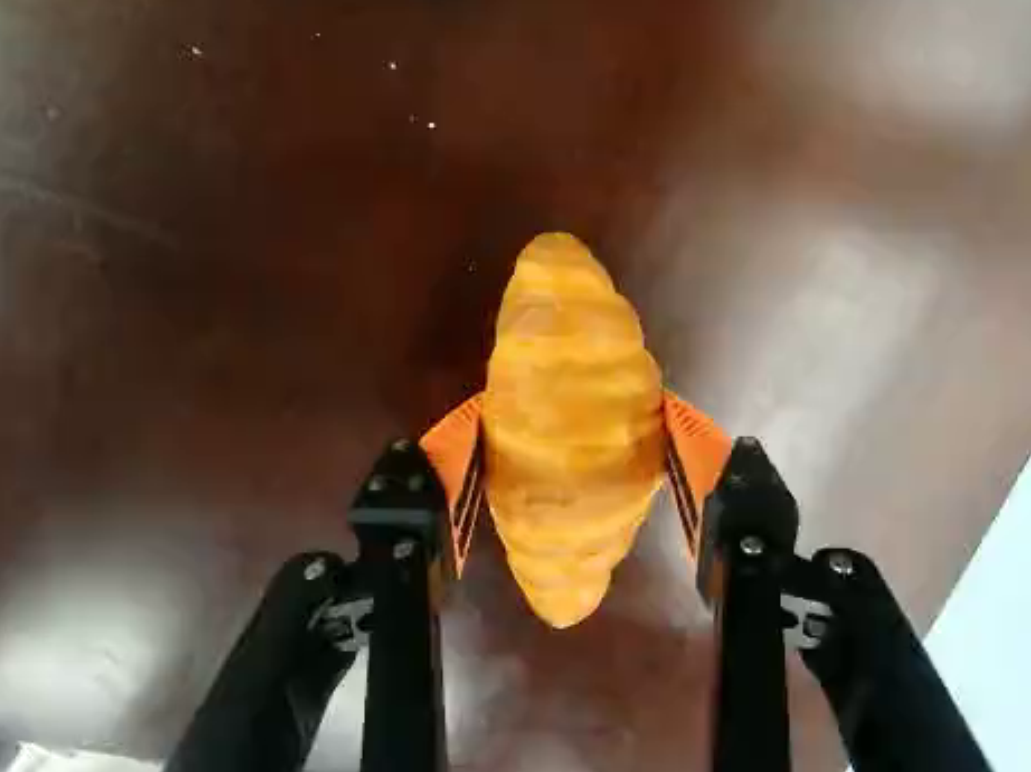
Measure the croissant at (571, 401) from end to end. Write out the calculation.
True size ≈ 13.8 cm
Edge pixels: (562, 233), (583, 619)
Apparent size = √((583 - 562)² + (619 - 233)²) = 387 px
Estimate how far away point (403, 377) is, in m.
0.191
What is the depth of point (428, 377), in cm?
19.3
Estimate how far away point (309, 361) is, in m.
0.182
